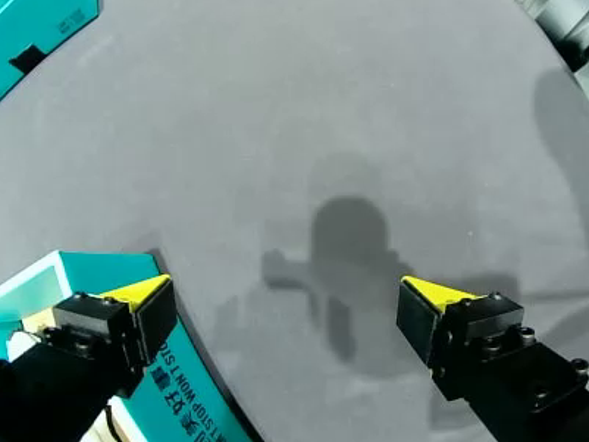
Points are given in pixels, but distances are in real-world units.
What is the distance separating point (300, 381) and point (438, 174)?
0.253 meters

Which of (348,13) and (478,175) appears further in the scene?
(348,13)

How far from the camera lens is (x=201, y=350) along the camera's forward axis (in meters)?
0.297

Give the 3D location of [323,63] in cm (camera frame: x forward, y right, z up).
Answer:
(31.3, 3.2, 17.3)

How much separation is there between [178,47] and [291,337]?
36.1 cm

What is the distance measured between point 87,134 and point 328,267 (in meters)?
0.339

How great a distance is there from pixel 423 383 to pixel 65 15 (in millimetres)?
691

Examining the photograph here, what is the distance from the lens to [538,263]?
0.901 feet

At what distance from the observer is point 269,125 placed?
12.25 inches

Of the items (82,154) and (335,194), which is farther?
(82,154)

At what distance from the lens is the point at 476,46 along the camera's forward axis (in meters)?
0.300

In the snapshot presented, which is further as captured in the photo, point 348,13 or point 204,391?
point 348,13

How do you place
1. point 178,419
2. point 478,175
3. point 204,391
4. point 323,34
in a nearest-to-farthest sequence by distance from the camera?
1. point 178,419
2. point 204,391
3. point 478,175
4. point 323,34

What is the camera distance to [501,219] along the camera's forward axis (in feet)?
0.929

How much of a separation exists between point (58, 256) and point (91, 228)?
16.7cm

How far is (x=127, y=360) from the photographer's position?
0.244 feet

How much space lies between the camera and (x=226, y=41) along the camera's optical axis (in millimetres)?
325

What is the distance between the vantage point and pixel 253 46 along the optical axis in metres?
0.321

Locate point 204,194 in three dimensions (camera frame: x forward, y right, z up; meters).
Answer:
(0.310, -0.092, 0.025)

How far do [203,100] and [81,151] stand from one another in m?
0.182

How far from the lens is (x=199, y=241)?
1.005 feet

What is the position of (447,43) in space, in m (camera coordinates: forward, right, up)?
(0.303, 0.190, 0.212)

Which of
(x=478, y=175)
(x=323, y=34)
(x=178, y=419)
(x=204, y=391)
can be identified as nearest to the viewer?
(x=178, y=419)
